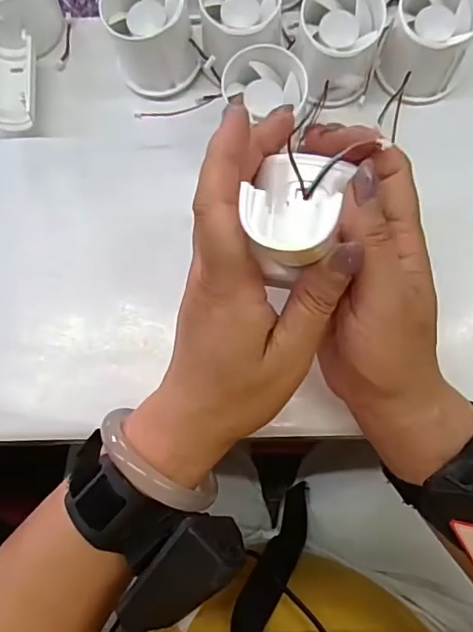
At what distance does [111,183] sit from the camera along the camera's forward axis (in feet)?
1.123

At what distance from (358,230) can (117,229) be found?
17.8cm

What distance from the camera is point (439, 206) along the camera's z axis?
1.115 ft

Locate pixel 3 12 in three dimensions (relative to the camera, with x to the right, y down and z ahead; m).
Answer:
(-0.143, -0.185, 0.321)

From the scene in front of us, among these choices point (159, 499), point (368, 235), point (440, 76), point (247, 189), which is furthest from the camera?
point (440, 76)

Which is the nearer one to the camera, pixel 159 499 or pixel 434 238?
pixel 159 499

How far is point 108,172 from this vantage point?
0.343 m

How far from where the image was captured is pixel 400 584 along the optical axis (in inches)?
15.59

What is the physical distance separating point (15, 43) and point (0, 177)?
3.35 inches

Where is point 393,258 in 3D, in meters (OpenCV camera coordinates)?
(0.067, -0.024, 0.220)

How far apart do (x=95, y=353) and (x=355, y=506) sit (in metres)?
0.277

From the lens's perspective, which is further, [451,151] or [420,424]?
[451,151]

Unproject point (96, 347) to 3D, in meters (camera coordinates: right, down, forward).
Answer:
(-0.089, 0.021, 0.320)

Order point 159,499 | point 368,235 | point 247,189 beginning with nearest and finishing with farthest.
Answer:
point 247,189 < point 368,235 < point 159,499

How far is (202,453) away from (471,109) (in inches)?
11.48

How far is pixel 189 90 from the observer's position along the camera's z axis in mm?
357

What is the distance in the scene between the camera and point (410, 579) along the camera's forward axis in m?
0.396

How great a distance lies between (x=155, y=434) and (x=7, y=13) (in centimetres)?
27.7

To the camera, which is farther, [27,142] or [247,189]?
[27,142]

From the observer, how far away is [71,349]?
1.049 ft

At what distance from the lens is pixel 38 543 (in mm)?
252

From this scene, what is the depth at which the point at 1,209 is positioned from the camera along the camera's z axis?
33.8cm

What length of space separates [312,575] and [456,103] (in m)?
0.357
